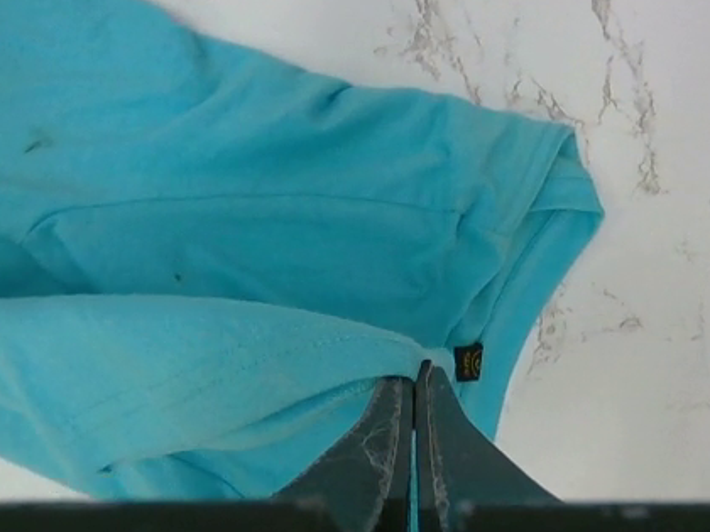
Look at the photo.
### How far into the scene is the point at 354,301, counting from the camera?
29.7 cm

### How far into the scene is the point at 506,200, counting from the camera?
29.1 cm

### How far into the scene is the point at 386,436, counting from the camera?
10.0 cm

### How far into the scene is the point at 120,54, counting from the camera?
30.0 cm

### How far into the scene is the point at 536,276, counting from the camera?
31.1 cm

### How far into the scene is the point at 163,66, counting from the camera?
29.8 cm

